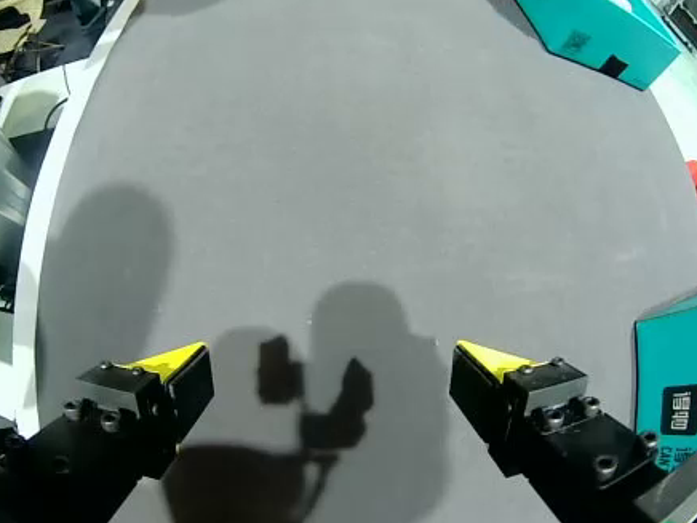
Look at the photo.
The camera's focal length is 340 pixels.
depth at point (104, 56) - 28.9 centimetres
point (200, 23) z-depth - 31.1 centimetres
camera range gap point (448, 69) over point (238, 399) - 10.6 centimetres
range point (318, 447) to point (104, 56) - 49.4 centimetres
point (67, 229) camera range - 23.5 centimetres
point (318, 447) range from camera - 22.5 centimetres
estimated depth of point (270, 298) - 24.8 centimetres
